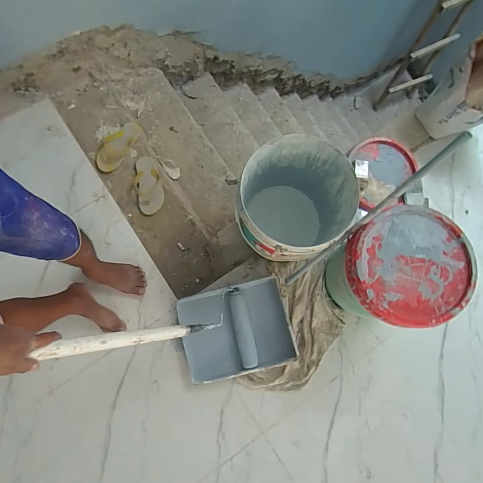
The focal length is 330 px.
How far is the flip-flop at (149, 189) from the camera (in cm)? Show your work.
Edge pixels: (143, 156), (153, 214)
Actual size ≈ 22.7 cm
Size in pixels = √((153 − 143)² + (214 − 156)²) = 59 px
Depth = focal length × actual size / size in pixels = 330 × 22.7 / 59 = 127.0 cm
